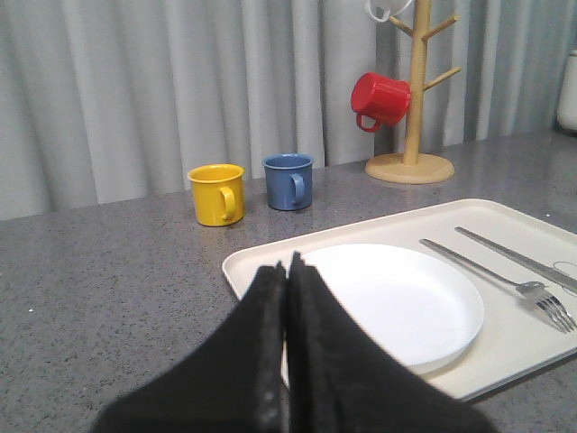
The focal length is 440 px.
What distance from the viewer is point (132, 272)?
1.631 ft

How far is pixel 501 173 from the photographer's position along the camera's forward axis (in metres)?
0.76

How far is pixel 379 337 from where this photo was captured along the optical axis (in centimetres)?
36.6

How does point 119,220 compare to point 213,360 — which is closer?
point 213,360

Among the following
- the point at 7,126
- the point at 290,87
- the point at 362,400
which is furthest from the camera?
the point at 290,87

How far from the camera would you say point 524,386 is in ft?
1.03

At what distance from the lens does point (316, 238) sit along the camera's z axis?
21.06 inches

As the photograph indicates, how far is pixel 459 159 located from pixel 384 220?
36.1 centimetres

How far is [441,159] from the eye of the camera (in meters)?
0.82

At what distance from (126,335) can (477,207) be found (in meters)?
0.47

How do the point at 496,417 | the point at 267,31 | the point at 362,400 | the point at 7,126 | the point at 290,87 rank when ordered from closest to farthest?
the point at 362,400
the point at 496,417
the point at 7,126
the point at 267,31
the point at 290,87

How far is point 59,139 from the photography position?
67.8cm

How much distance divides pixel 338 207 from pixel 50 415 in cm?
43.5

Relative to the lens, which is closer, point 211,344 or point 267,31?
point 211,344

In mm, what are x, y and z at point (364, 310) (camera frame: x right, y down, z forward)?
(68, 104, 402)

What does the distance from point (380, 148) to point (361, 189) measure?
0.21 m

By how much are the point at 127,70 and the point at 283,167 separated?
0.28m

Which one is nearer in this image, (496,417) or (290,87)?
(496,417)

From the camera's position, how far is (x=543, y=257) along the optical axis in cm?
48.1

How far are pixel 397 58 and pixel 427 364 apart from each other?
0.65 meters

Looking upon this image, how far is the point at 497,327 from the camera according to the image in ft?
1.23

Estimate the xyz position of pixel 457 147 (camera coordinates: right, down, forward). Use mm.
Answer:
(352, -102, 929)

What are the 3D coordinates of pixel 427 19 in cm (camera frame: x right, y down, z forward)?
(21.8, -27.9, 70.2)
